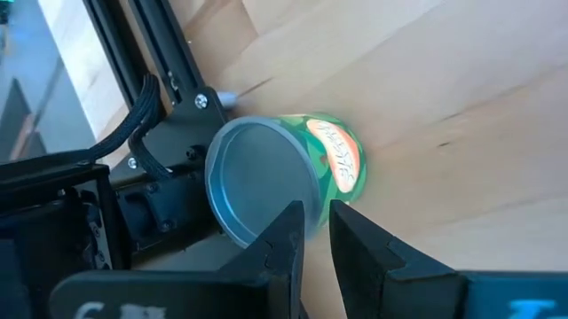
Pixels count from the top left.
in gripper frame, up/down to the green-labelled silver-topped can at (285, 159)?
0.4 inches up.

